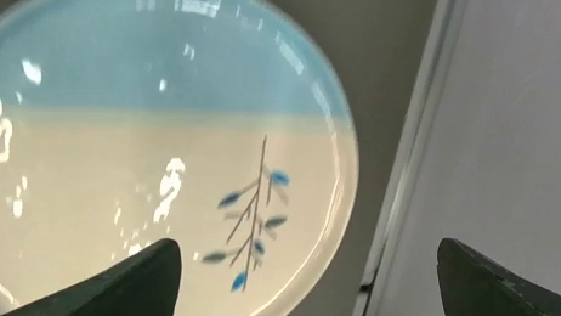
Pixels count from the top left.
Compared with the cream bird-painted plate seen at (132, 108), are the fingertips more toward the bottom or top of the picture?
bottom

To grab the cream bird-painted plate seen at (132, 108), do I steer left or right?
left

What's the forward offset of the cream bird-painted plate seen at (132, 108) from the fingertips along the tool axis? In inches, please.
3.7

